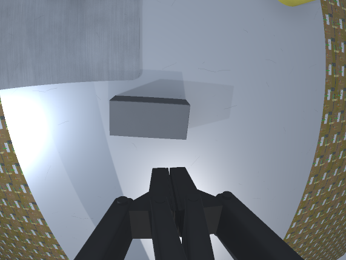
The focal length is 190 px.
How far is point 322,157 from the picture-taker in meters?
1.484

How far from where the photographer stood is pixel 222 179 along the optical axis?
0.281m

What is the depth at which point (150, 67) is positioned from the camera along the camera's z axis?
218 mm

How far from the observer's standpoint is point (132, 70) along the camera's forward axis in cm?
21.5

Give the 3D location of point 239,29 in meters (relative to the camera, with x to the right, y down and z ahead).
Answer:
(0.087, -0.126, 0.210)

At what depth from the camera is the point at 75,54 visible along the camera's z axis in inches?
7.90

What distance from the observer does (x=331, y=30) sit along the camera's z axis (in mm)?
1085

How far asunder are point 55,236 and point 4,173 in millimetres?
1638

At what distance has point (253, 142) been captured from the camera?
0.868 feet

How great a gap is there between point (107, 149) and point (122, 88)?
8.7 cm

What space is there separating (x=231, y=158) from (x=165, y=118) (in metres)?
0.125

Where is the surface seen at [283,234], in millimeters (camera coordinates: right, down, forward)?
(268, 245, 360)

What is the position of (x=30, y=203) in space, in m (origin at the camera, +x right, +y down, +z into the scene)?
(-1.349, 0.731, 1.387)

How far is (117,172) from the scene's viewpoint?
0.859 ft

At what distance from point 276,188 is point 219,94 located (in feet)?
0.683

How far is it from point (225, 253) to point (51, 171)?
38.6 cm

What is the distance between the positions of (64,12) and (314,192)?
2.398m

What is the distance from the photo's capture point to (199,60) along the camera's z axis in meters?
0.220
